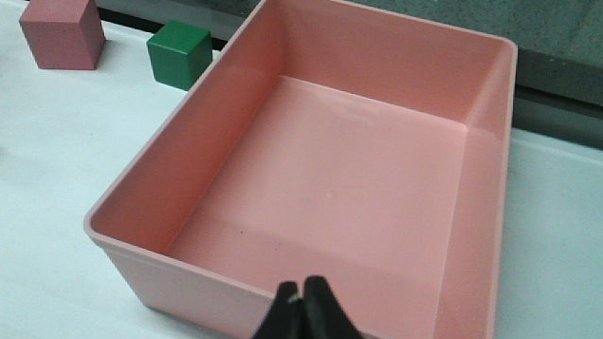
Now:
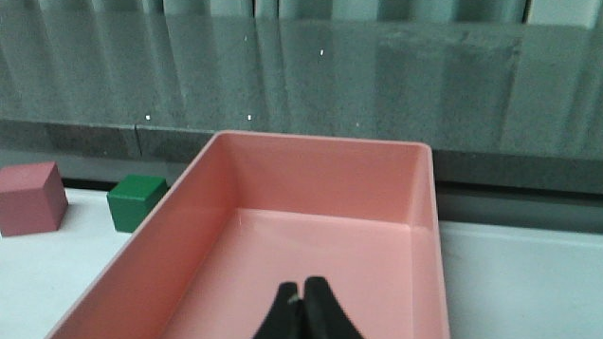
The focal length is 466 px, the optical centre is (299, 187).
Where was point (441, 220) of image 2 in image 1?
hidden
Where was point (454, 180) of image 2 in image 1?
[532, 86]
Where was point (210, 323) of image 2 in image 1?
[247, 201]
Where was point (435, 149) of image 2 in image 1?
[521, 48]
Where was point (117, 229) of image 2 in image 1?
[156, 78]
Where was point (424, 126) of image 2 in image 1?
[513, 14]
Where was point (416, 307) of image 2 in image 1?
[458, 222]
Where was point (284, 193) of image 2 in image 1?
[338, 68]
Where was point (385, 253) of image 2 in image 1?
[434, 154]
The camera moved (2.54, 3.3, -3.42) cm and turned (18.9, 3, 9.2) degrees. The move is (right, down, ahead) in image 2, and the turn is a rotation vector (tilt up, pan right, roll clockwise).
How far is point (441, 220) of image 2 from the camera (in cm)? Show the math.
In image 1: hidden, so can't triangulate
Depth ≈ 56.4 cm
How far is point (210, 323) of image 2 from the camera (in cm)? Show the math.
In image 1: (247, 201)
Lens distortion: small
With the camera's turn undone = (247, 201) rotated by (-18.9, -3, -9.2) degrees = (234, 374)
Shift in y = 374 - 323 = 51 px
Pixels from centre = 374 - 187 = 187 px
Depth = (focal length · move down - pixels from centre · move ahead) / shift = (466 · 3.3 - 187 · (-3.42)) / 51 = (1537.8 - (-639.54)) / 51 = 2177.34 / 51 = 42.7 cm
